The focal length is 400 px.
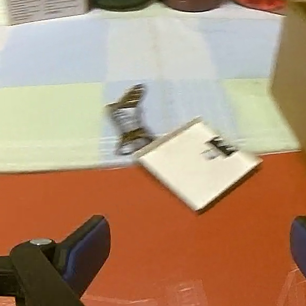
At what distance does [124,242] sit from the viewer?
0.330 metres

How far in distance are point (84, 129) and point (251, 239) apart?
20.9 cm

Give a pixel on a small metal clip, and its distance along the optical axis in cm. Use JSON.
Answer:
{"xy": [129, 120], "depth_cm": 41.4}

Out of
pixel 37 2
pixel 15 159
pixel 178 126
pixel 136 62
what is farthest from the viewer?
pixel 37 2

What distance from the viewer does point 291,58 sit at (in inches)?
15.77

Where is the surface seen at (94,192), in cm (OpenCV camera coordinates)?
(-5.5, 3.6, 36.8)

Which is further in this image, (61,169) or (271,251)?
(61,169)

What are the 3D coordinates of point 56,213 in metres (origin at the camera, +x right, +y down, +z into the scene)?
(-0.087, 0.054, 0.350)

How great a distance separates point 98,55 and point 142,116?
14.2 cm

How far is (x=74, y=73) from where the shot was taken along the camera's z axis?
0.502 metres

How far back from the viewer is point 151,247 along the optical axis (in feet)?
1.069

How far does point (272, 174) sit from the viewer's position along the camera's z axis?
384mm

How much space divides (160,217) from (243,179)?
0.091m

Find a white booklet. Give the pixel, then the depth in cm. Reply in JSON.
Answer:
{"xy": [202, 163], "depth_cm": 38.9}

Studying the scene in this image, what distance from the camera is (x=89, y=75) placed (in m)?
0.498

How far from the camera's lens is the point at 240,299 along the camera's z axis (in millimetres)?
290

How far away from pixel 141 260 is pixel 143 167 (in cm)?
10.3

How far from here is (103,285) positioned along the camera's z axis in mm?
300
